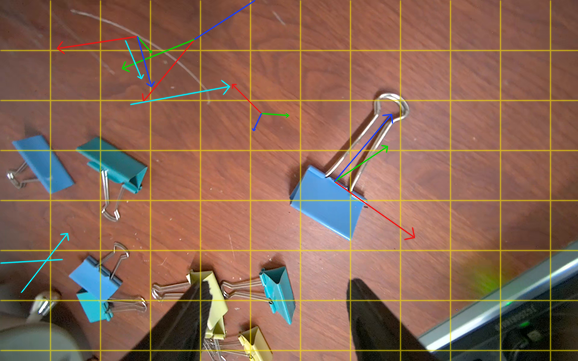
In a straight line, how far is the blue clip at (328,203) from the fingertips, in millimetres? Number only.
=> 72
